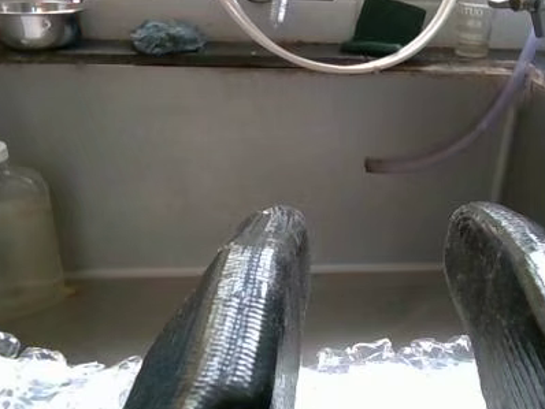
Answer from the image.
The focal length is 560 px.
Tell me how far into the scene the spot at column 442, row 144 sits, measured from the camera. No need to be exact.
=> 524 millimetres
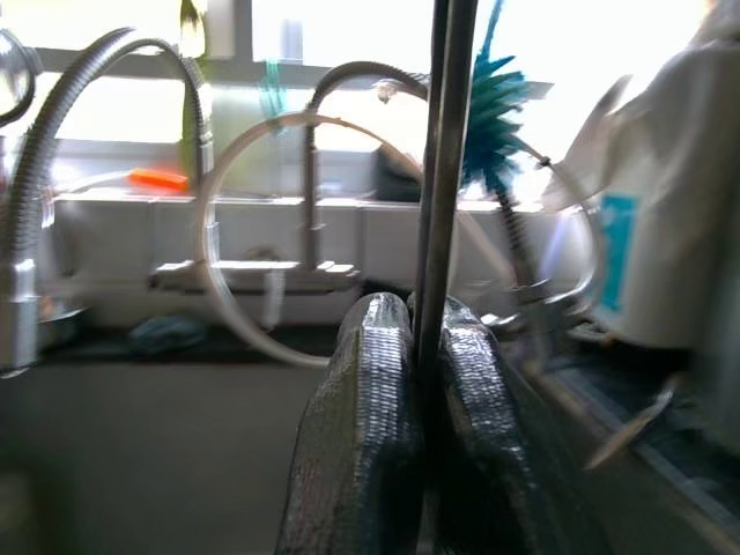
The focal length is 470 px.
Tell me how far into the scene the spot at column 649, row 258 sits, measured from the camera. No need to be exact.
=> 355 millimetres
